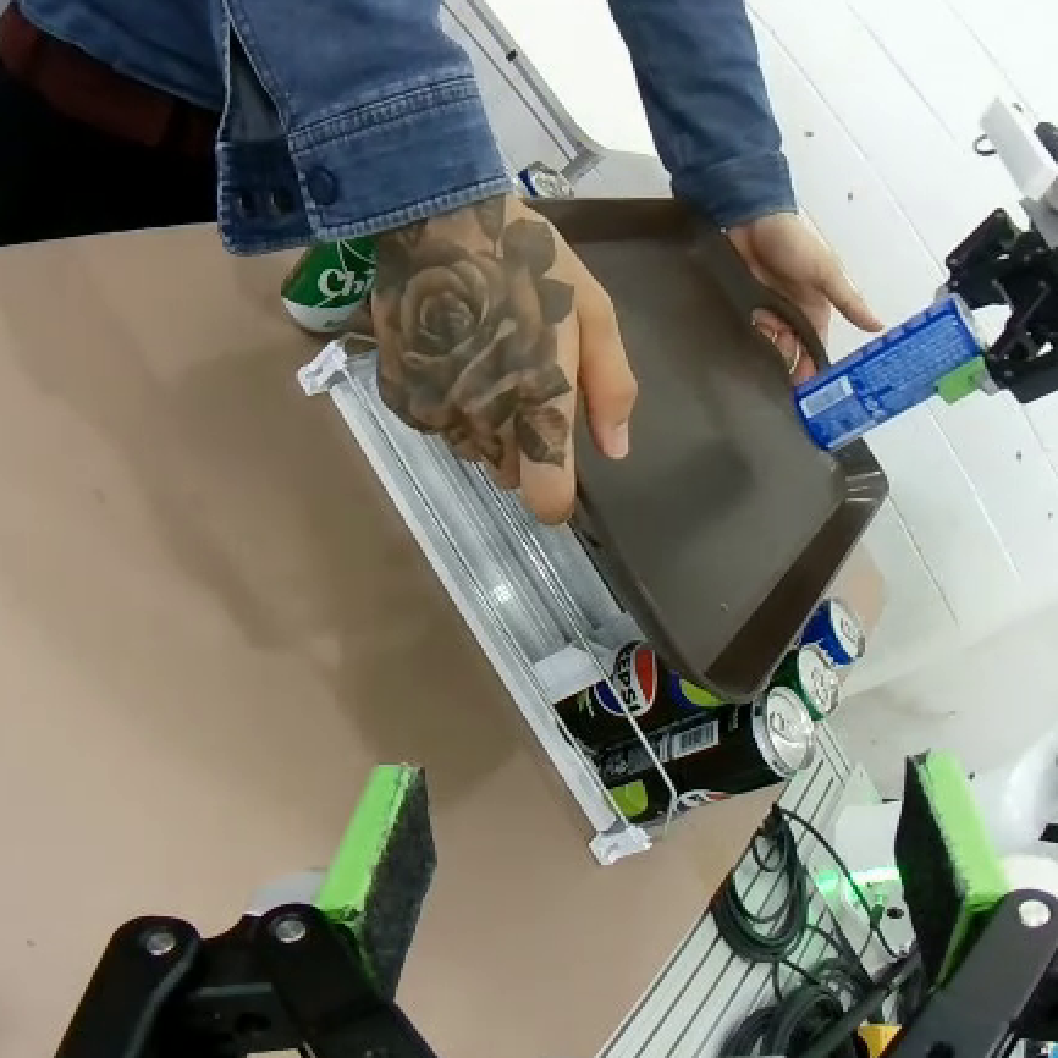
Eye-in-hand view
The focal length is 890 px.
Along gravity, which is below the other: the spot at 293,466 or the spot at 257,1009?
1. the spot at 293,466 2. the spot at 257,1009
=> 1.
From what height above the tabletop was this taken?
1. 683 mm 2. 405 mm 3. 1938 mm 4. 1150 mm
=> 2.
